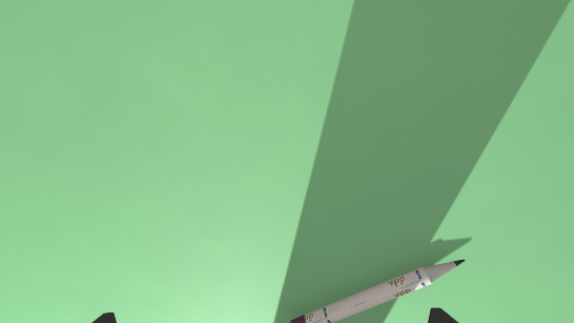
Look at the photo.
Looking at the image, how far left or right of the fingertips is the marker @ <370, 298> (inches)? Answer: Right: 2.7 in
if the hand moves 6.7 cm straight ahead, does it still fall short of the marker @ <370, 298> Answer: Yes
